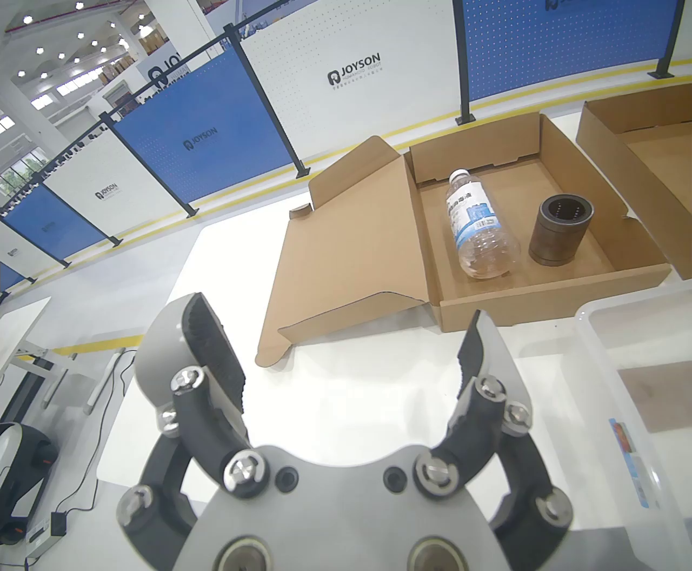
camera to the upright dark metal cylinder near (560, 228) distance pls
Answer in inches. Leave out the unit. 10.3
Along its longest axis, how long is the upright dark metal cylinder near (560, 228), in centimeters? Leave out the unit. 8.3
